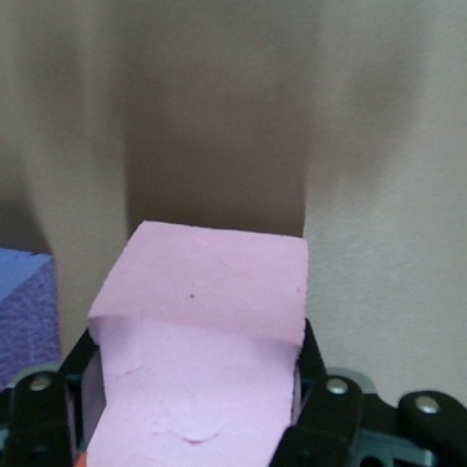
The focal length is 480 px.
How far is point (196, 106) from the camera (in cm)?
18.1
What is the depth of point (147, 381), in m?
0.133
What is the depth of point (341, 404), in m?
0.108
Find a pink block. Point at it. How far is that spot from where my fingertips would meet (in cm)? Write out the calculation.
Where the fingertips would meet: pixel (201, 357), depth ≈ 16.4 cm
Pink block: pixel (198, 311), depth ≈ 13.1 cm
Ahead = object depth - fingertip depth = 13.1 - 16.4 = -3.3 cm
Right of the fingertips ≈ 0.1 cm
Down from the fingertips ≈ -2.5 cm
Distance = √(ahead² + right² + down²) = √((-3.3)² + 0.1² + (-2.5)²) = 4.1 cm
